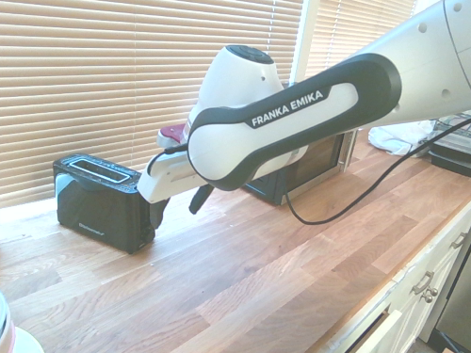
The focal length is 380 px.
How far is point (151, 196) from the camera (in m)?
0.552
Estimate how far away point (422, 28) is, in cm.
33.9
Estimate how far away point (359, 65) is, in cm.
34.0
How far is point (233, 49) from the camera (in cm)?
49.4
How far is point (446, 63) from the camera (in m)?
0.328
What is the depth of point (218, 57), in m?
0.501
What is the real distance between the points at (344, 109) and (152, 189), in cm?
32.2
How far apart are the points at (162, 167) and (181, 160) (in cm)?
3.1
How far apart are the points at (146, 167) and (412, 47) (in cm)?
38.8
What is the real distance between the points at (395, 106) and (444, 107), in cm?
5.0
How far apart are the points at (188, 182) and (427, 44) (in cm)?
40.2
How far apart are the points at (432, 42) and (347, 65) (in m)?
0.076
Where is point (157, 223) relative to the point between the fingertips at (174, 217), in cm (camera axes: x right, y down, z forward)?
-1.6, 0.3, -5.2
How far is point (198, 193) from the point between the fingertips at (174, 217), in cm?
6.2
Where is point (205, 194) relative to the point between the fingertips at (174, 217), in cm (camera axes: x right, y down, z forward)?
5.8, -4.4, -0.3
